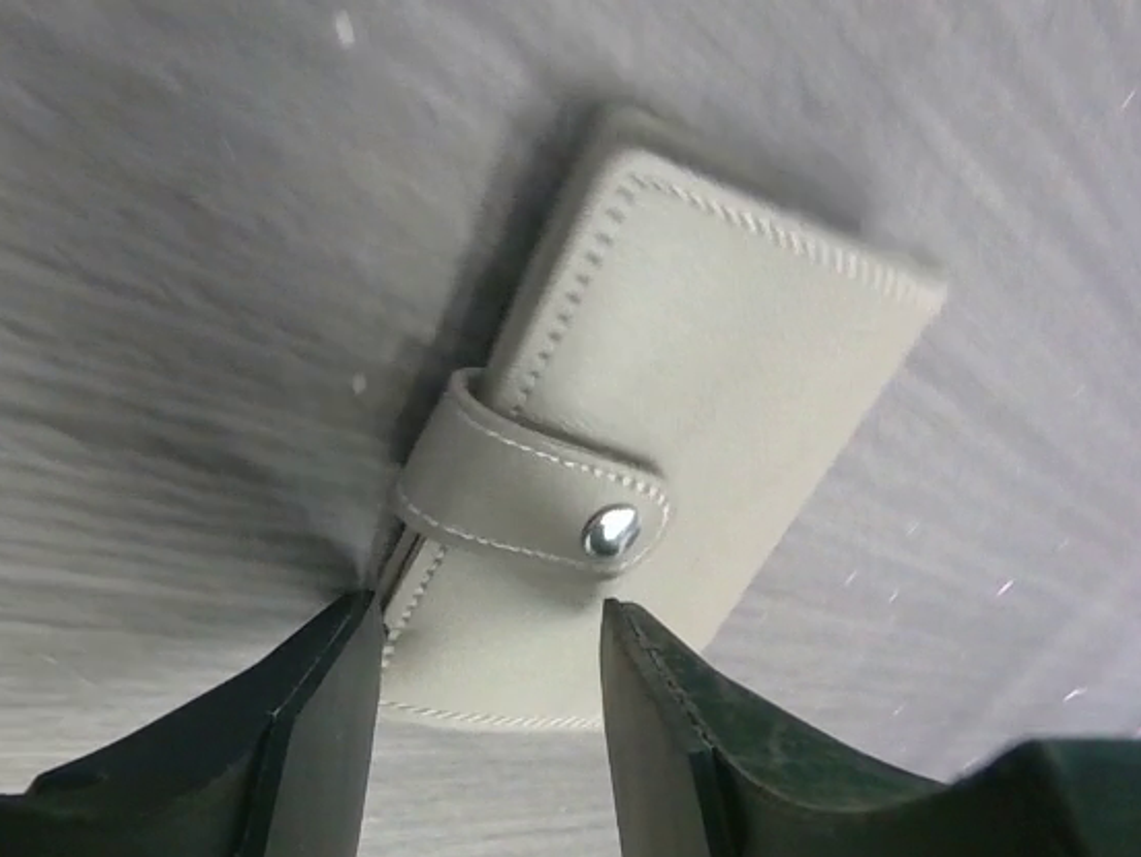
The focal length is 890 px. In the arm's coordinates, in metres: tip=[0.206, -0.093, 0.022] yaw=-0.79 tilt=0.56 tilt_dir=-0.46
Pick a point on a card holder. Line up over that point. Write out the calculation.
Card holder: at (626, 453)
Where the gripper would land: (482, 608)
Offset right in the picture ≈ 0.025 m
Offset up in the picture ≈ 0.025 m
Picture right, in the arm's axes = (cos(yaw), sin(yaw)) = (cos(-0.79), sin(-0.79)) = (0.704, -0.710)
Picture up, in the arm's axes = (-sin(yaw), cos(yaw)) = (0.710, 0.704)
Move = offset right · picture right + offset up · picture up = 0.025 · (0.704, -0.710) + 0.025 · (0.710, 0.704) = (0.035, 0.000) m
New position = tip + move = (0.206, -0.093) + (0.035, 0.000) = (0.241, -0.093) m
Distance to move = √(0.035² + 0.000²) = 0.035 m
Already lined up (within 0.02 m)? 0.035 ≥ 0.02, so no
